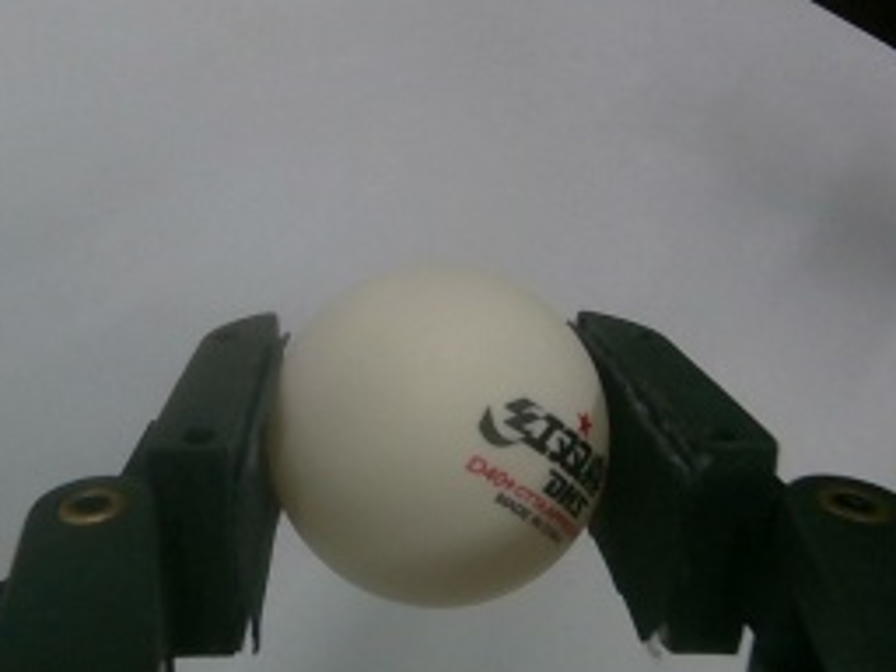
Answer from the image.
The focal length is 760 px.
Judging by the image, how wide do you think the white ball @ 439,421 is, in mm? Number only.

33

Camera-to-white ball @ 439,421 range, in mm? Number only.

68

